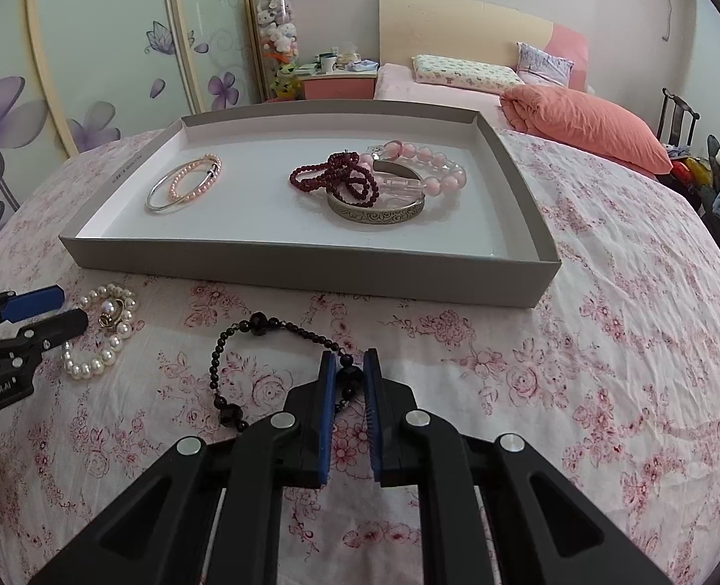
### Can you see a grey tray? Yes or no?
yes

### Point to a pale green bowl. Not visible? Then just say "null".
null

